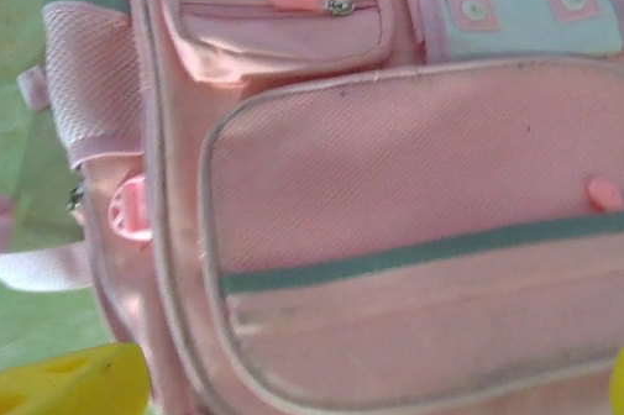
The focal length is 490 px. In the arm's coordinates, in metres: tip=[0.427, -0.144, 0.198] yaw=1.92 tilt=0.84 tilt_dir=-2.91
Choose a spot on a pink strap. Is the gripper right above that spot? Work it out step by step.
Pink strap: at (59, 268)
Going straight down, the gripper lands at: (344, 346)
Offset right in the image: about -0.141 m
Offset up in the image: about 0.036 m
Image right, in the arm's axes = (cos(yaw), sin(yaw)) = (cos(1.92), sin(1.92)) = (-0.342, 0.940)
Image up, in the arm's axes = (-sin(yaw), cos(yaw)) = (-0.940, -0.342)
Move = offset right * image right + offset up * image up = -0.141 * (-0.342, 0.940) + 0.036 * (-0.940, -0.342) = (0.014, -0.145) m
Goal = tip + move = (0.427, -0.144) + (0.014, -0.145) = (0.441, -0.289) m
Length of the move = sqrt(0.014^2 + (-0.145)^2) = 0.146 m
Lined up (within 0.02 m)? 0.146 >= 0.02, so no
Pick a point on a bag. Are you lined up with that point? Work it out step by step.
Bag: at (398, 142)
Going straight down, the gripper lands at: (344, 346)
Offset right in the image: about 0.023 m
Offset up in the image: about 0.093 m
Image right, in the arm's axes = (cos(yaw), sin(yaw)) = (cos(1.92), sin(1.92)) = (-0.342, 0.940)
Image up, in the arm's axes = (-sin(yaw), cos(yaw)) = (-0.940, -0.342)
Move = offset right * image right + offset up * image up = 0.023 * (-0.342, 0.940) + 0.093 * (-0.940, -0.342) = (-0.095, -0.010) m
Goal = tip + move = (0.427, -0.144) + (-0.095, -0.010) = (0.332, -0.154) m
Length of the move = sqrt((-0.095)^2 + (-0.010)^2) = 0.096 m
Lined up (within 0.02 m)? 0.096 >= 0.02, so no
